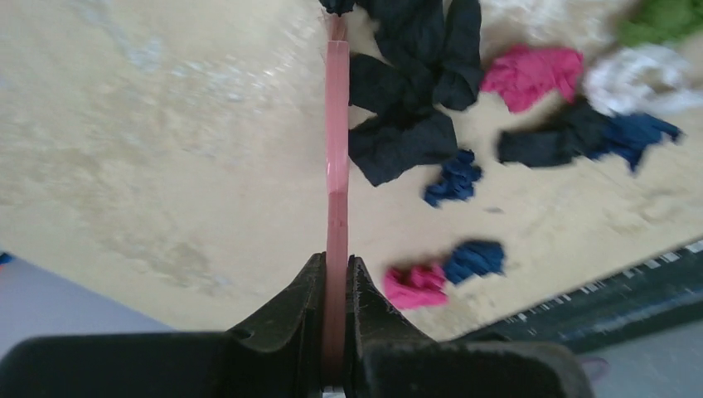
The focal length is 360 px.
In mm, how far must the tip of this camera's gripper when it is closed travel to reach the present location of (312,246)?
208

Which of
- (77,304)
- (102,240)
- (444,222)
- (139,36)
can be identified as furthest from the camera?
(77,304)

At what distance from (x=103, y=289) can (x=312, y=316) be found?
1.578 feet

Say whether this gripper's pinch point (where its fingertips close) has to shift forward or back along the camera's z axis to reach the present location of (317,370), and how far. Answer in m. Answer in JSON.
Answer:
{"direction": "back", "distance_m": 0.059}

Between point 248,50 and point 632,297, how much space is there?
0.412m

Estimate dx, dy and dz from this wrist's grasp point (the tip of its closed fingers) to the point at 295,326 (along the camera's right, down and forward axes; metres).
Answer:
(-0.005, 0.002, -0.072)

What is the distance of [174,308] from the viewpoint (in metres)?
0.456

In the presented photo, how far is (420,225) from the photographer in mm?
319

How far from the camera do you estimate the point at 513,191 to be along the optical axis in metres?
0.286

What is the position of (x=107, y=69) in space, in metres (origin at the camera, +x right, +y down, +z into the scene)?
(-0.178, -0.095, 0.252)

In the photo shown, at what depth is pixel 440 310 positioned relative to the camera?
40.1 centimetres

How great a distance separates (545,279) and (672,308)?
128mm

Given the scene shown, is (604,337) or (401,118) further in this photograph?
(604,337)

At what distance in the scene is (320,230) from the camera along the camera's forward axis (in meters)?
0.336

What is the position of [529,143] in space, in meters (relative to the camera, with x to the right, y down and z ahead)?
(0.118, -0.040, 0.243)

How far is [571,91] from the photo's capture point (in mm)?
221

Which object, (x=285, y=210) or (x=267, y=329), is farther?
(x=285, y=210)

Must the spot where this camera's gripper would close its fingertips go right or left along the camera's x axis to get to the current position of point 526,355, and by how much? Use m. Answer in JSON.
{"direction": "right", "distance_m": 0.023}

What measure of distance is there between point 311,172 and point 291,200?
38mm

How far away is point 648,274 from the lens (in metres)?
0.327

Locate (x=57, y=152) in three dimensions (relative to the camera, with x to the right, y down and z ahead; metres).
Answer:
(-0.260, -0.043, 0.305)

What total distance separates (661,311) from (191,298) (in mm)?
513

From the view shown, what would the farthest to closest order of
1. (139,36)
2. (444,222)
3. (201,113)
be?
(444,222) → (201,113) → (139,36)

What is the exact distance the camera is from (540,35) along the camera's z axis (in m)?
0.211

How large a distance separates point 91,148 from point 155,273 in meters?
0.168

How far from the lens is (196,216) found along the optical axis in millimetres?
341

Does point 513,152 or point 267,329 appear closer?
point 267,329
